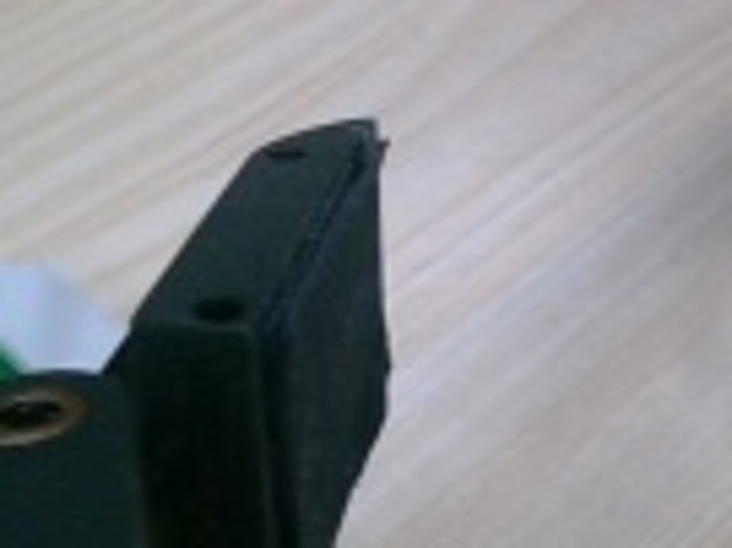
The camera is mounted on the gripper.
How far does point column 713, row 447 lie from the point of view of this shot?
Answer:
19.8 cm
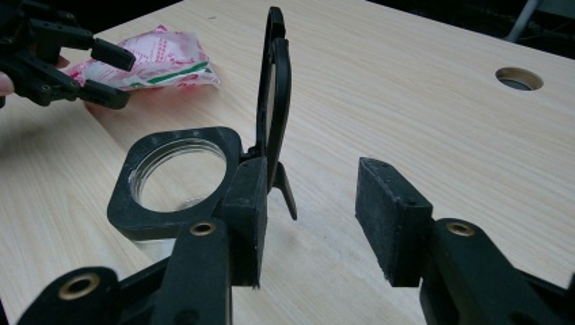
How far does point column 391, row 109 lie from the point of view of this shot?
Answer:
32.4 cm
